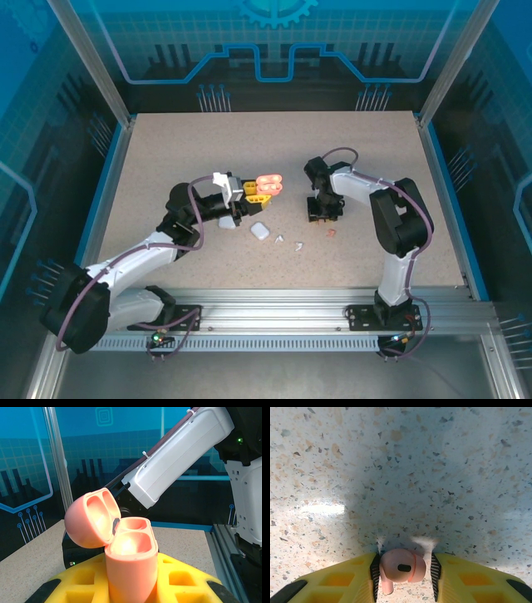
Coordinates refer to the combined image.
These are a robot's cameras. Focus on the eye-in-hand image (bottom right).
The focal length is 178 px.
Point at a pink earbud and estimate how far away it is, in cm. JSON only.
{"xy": [402, 566], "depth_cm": 7.9}
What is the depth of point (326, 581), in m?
0.065
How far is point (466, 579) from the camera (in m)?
0.070
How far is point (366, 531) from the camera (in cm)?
8.5
